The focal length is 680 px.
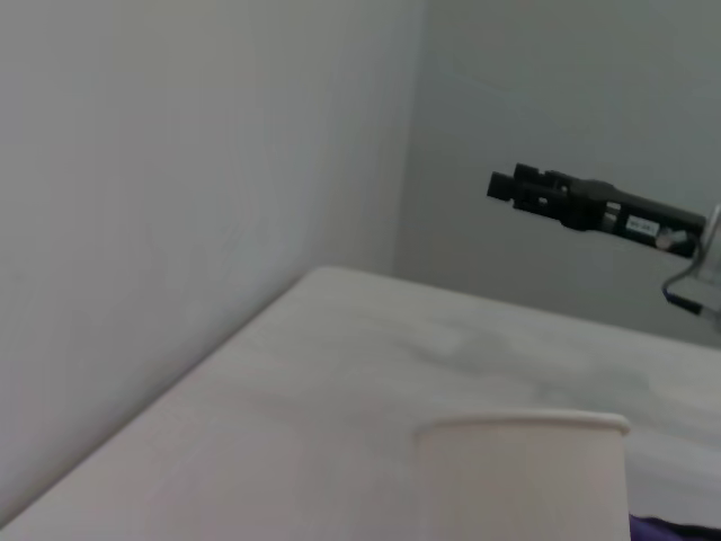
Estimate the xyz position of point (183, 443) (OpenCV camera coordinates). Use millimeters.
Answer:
(-115, 115, 466)

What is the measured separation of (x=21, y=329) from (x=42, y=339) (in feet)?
0.06

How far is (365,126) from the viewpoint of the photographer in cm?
85.1

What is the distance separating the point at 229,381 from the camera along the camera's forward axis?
1.773 feet

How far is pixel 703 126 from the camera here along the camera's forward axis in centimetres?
92.9

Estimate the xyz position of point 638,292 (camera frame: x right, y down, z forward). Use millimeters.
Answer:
(432, 29, 1047)

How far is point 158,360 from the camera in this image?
0.53 meters

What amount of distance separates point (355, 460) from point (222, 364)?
0.509ft

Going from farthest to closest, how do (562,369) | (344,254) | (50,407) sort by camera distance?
(344,254), (562,369), (50,407)

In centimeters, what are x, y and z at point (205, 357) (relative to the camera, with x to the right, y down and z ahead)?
(-12.9, 7.4, 60.1)

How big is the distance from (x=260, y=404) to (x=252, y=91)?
0.838 feet

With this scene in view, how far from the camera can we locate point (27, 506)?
0.43 metres

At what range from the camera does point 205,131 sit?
1.697 ft

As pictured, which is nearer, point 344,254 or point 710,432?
point 710,432

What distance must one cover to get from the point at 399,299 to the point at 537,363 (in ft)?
0.53

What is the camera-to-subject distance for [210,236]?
561 millimetres

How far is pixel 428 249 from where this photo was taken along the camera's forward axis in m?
1.14

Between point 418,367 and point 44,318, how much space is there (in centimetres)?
30.2

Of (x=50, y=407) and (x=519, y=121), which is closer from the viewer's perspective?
(x=50, y=407)

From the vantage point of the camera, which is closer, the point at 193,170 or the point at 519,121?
the point at 193,170

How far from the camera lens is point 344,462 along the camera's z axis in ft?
1.51

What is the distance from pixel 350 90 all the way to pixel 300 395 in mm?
392

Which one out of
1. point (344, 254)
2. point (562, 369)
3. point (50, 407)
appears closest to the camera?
point (50, 407)
